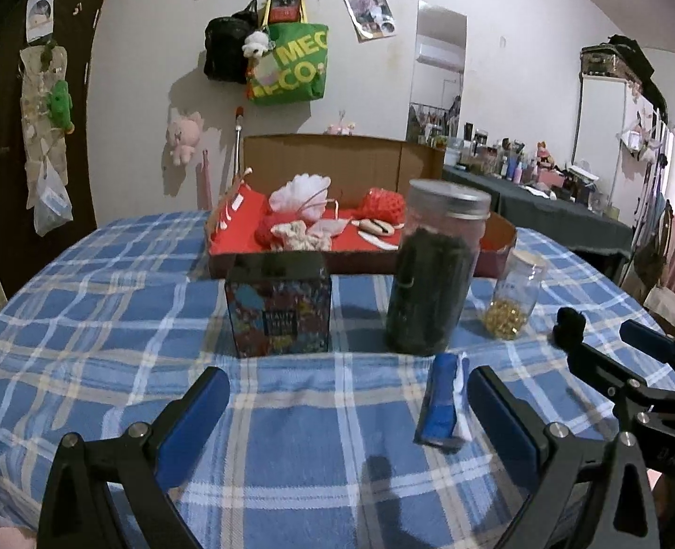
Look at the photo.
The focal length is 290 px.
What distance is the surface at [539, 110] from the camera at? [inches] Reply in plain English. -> The camera is separated from the surface at [539, 110] by 50.1 in.
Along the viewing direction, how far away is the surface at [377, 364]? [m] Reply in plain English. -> Along the camera's viewing axis, the surface at [377, 364] is 0.199 m out.
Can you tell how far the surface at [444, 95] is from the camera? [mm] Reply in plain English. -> The depth of the surface at [444, 95] is 1229 mm.
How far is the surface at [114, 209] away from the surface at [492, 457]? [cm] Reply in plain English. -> A straight line from the surface at [114, 209] to the surface at [492, 457] would be 183.1 cm long.
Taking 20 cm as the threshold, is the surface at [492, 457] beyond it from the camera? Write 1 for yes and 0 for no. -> 0
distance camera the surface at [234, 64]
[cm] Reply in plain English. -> The depth of the surface at [234, 64] is 91.3 cm.
